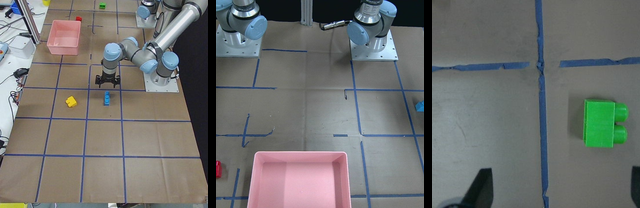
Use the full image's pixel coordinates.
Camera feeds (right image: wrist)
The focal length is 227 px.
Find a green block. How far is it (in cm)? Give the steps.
Position in the image: (604, 124)
Edge pixels: (604, 147), (606, 100)
Apparent size = sqrt((606 - 604)^2 + (147 - 100)^2) = 47 px
Actual size ≈ 6.5 cm
Distance = focal length * actual size / apparent size = 227 * 6.5 / 47 = 31.4 cm
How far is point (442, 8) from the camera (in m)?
0.347
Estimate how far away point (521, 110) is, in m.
0.349
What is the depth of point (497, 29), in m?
0.343
